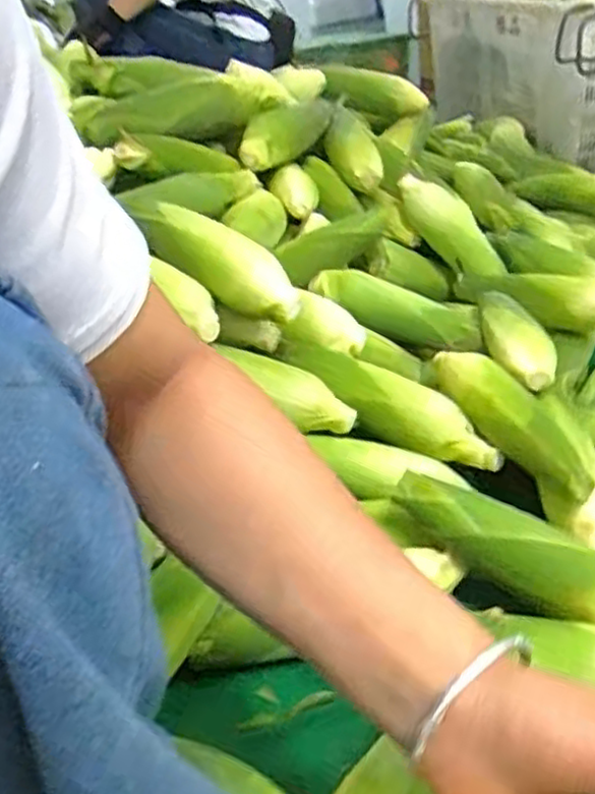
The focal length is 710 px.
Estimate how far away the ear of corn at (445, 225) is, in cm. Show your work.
Opposite edges: (404, 175), (499, 276)
Actual size ≈ 20.0 cm
Apparent size = √((499 - 404)² + (276 - 175)²) = 139 px
Distance from the camera = focal length · actual size / apparent size = 710 · 20.0 / 139 = 102.2 cm
